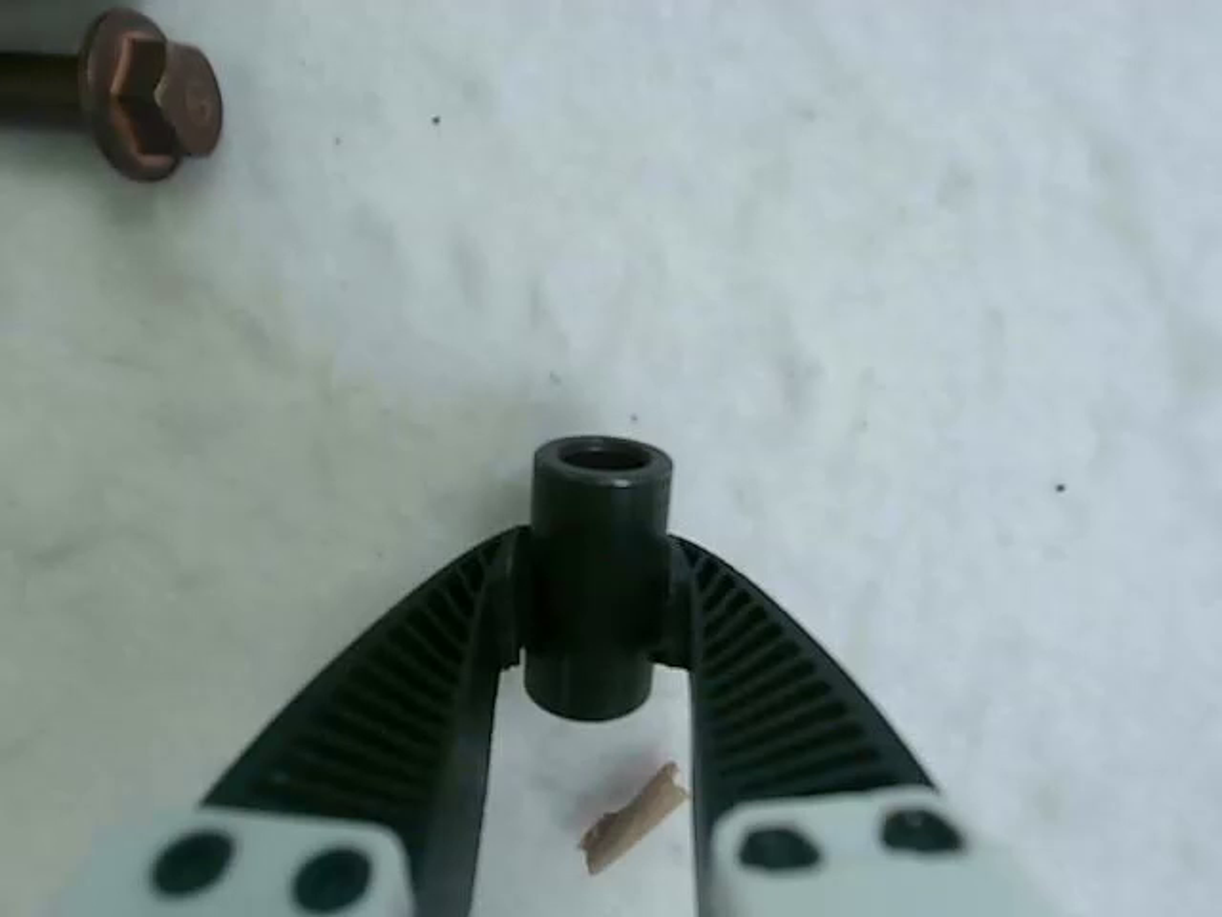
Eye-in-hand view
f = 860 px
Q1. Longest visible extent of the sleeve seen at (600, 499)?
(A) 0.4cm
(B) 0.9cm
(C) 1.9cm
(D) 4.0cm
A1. D

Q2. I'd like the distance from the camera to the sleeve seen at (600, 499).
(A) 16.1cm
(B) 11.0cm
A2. B

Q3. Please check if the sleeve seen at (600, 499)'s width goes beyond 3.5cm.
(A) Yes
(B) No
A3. B

